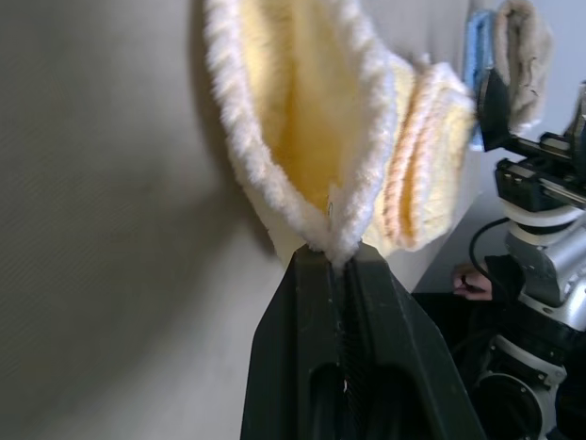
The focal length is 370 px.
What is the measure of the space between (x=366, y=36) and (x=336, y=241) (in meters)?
0.05

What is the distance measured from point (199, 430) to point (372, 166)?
0.326 feet

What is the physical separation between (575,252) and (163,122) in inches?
13.80

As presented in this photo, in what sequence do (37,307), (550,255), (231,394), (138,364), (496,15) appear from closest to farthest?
(37,307) < (138,364) < (231,394) < (550,255) < (496,15)

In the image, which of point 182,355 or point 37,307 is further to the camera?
point 182,355

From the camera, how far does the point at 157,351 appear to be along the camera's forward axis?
100 mm

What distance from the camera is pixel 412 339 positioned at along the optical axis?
63 mm

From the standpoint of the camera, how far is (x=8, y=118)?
0.210 feet

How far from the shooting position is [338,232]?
0.263 ft

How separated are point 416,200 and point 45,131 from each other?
0.598 ft

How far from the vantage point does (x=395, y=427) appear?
0.06 metres

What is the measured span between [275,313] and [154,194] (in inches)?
1.76

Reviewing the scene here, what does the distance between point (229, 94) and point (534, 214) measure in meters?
0.28

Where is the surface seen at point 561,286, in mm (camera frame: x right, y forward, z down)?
(234, 320, 58)

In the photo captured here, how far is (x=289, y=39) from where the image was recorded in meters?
0.11

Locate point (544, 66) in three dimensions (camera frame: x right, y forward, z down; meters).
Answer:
(0.284, 0.415, -0.174)

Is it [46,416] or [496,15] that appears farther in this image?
[496,15]

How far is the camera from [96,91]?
0.253ft

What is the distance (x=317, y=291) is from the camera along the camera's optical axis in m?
0.07

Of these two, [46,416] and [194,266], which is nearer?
[46,416]

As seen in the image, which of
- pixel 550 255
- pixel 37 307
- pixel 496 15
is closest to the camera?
pixel 37 307

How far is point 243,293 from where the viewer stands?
0.13 m

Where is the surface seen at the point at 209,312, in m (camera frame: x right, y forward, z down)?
(-0.026, 0.116, 0.029)
